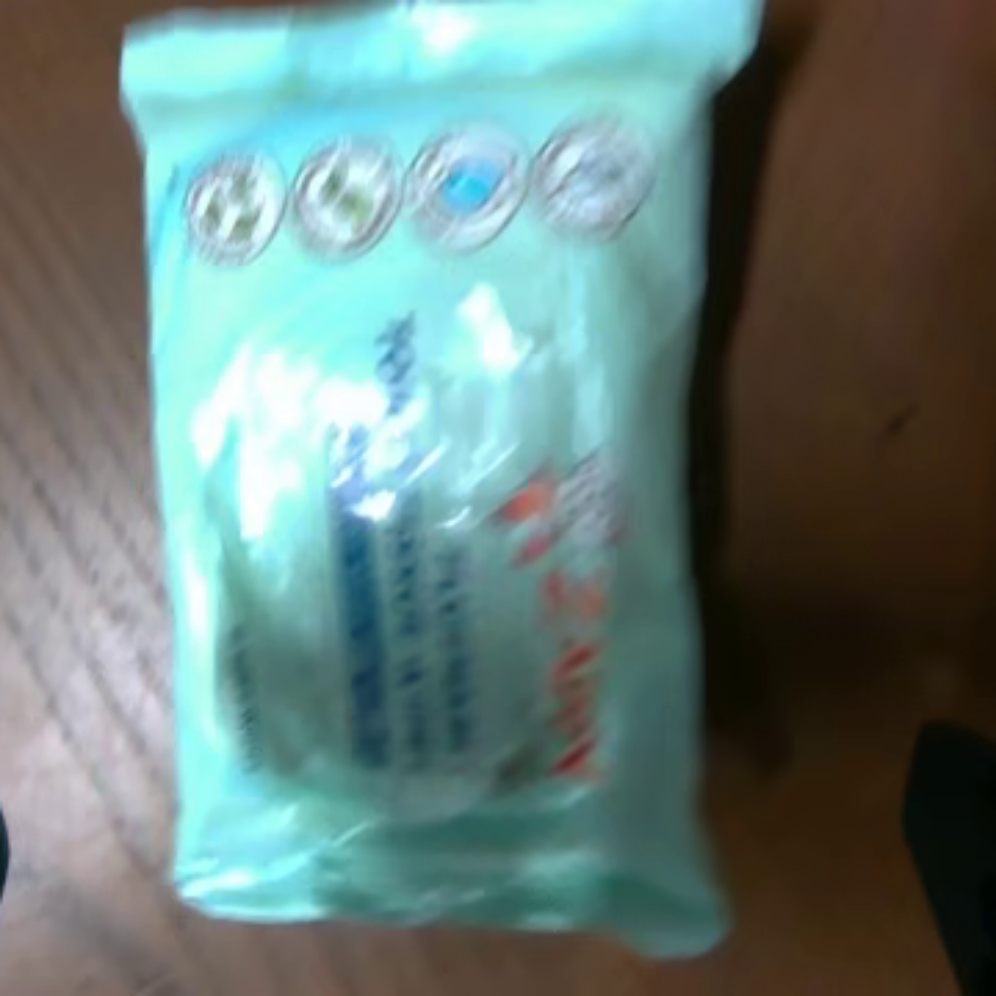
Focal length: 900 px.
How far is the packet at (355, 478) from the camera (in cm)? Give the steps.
Real size ≈ 6.8 cm
Edge pixels: (159, 478), (684, 478)
Size in the image = 684 - 159 = 525 px
Distance from the camera = focal length · real size / size in the image = 900 · 6.8 / 525 = 11.7 cm
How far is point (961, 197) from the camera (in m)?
0.13
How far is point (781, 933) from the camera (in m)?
0.14
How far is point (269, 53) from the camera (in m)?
0.12
